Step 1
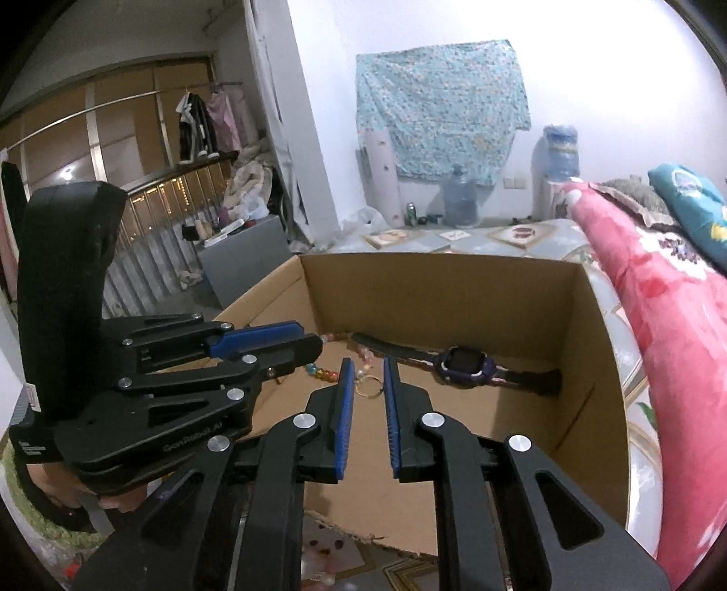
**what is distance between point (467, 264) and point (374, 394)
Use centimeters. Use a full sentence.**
The vector from point (467, 264) to point (374, 394) has a length of 15 cm.

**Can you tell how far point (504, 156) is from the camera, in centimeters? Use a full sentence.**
The camera is separated from point (504, 156) by 167 cm.

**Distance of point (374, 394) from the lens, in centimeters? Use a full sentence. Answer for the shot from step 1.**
The camera sees point (374, 394) at a depth of 26 cm.

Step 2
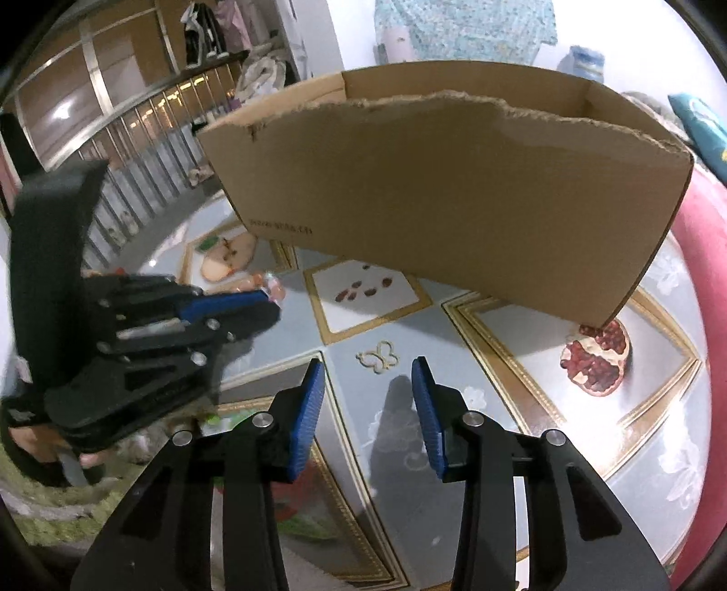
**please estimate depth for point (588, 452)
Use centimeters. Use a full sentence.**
The estimated depth of point (588, 452) from the camera is 9 cm.

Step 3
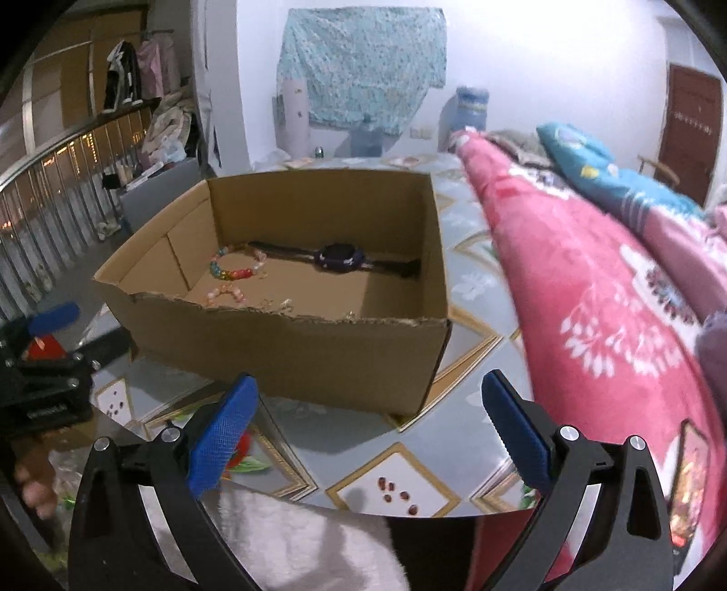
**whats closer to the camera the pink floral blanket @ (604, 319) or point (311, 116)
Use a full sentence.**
Of the pink floral blanket @ (604, 319) and point (311, 116), the shallower in depth is the pink floral blanket @ (604, 319).

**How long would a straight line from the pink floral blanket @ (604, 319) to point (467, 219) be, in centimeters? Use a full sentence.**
A straight line from the pink floral blanket @ (604, 319) to point (467, 219) would be 25 cm long.

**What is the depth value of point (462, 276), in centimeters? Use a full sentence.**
The camera depth at point (462, 276) is 31 cm.

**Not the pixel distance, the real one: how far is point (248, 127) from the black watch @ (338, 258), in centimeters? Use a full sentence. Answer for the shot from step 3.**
A string stretched from point (248, 127) to the black watch @ (338, 258) would measure 191 cm.

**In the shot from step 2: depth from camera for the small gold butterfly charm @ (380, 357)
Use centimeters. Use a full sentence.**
From the lens, the small gold butterfly charm @ (380, 357) is about 14 cm away.

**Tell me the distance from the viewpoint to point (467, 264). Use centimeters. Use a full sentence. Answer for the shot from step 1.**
The distance from the camera to point (467, 264) comes out to 23 cm.

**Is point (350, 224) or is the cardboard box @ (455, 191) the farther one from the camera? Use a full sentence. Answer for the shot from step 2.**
Of the two, point (350, 224) and the cardboard box @ (455, 191), the farther is point (350, 224).

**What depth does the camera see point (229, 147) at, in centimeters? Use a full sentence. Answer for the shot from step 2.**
The camera depth at point (229, 147) is 15 cm.

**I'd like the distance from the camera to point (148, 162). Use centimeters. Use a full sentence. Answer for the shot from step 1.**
The z-distance from the camera to point (148, 162) is 173 cm.

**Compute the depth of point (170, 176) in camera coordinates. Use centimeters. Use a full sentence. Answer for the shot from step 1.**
The camera depth at point (170, 176) is 185 cm.

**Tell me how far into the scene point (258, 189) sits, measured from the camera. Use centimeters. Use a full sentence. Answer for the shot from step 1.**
Measured from the camera, point (258, 189) is 179 cm away.

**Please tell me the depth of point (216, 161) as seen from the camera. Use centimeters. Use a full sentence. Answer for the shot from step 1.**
Point (216, 161) lies at roughly 219 cm from the camera.

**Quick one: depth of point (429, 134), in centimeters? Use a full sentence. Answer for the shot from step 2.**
The camera sees point (429, 134) at a depth of 9 cm.

